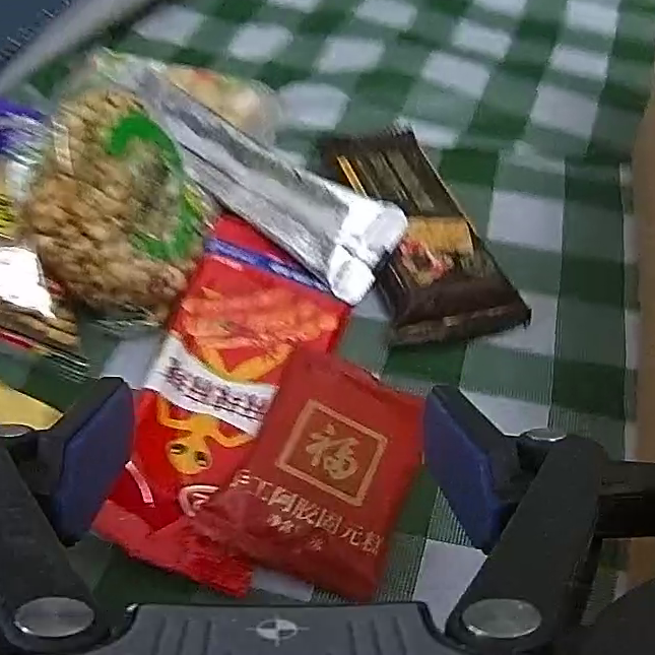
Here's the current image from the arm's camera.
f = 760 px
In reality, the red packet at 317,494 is 4.9 centimeters wide.
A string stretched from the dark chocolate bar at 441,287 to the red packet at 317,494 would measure 9.8 centimeters.
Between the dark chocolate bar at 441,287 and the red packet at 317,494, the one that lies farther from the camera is the dark chocolate bar.
